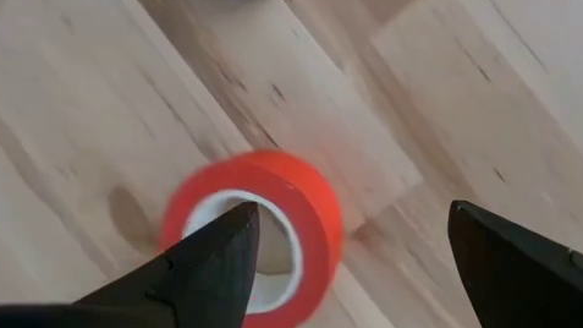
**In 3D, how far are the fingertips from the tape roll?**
0.033 meters

